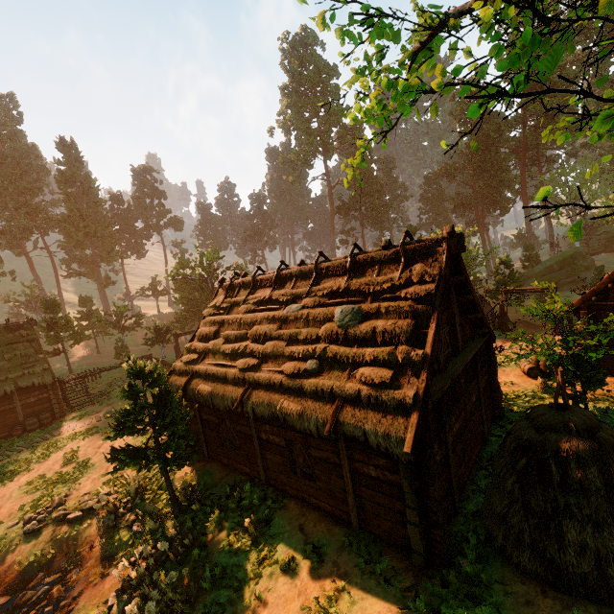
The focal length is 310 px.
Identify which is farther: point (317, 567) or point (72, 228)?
point (72, 228)

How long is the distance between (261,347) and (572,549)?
9.41 meters

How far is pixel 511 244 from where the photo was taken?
64938 mm

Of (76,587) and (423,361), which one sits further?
(76,587)

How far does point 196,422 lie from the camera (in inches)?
562

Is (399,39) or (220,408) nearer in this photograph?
(399,39)

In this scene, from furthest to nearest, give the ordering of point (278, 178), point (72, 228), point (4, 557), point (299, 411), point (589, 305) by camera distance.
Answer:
1. point (278, 178)
2. point (72, 228)
3. point (589, 305)
4. point (4, 557)
5. point (299, 411)

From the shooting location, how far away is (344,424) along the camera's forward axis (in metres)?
7.85

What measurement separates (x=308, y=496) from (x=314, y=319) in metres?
5.76

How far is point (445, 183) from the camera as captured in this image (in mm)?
79312

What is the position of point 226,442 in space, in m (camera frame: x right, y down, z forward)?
(-3.28, 5.56, 12.58)

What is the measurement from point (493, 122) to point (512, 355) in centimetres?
5232

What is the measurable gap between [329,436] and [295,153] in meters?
59.5

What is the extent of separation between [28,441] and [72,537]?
1152cm

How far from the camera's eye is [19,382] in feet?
71.8

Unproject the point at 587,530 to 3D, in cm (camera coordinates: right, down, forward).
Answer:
(509, 404, 557)

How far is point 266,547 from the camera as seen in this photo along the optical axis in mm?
8906

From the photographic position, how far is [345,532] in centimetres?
873

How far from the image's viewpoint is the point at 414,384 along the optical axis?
290 inches

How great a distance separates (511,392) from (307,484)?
11418mm

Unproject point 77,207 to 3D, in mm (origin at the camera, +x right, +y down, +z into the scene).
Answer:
(-39527, -17082, 52812)

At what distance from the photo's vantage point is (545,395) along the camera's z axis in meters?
14.5

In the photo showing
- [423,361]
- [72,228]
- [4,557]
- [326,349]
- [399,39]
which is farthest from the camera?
[72,228]
